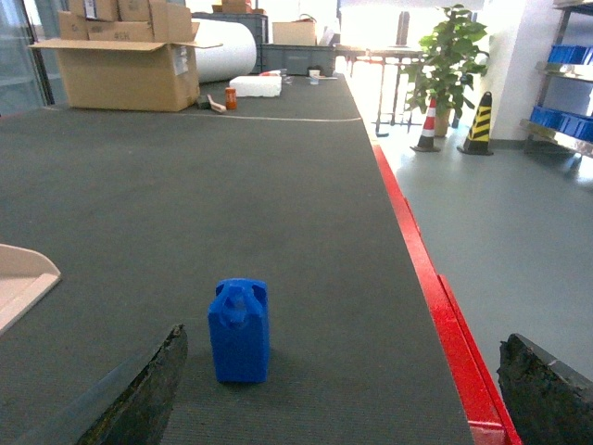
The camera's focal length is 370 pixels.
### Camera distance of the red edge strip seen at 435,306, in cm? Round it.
43 cm, roughly.

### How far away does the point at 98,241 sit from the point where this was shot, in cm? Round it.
Somewhere near 54 cm.

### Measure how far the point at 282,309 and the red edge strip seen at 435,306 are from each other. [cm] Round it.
Approximately 18 cm.

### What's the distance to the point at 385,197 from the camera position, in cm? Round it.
It's roughly 73 cm from the lens.

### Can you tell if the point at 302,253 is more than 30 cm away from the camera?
Yep.

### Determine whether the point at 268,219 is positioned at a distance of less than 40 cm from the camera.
Nope.

